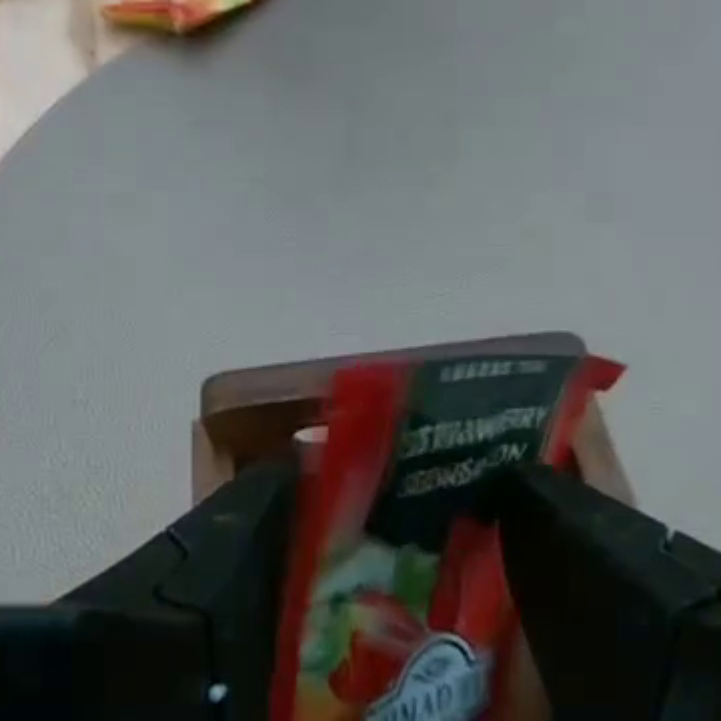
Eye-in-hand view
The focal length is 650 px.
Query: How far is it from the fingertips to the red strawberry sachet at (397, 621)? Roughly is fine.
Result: ~2 cm.
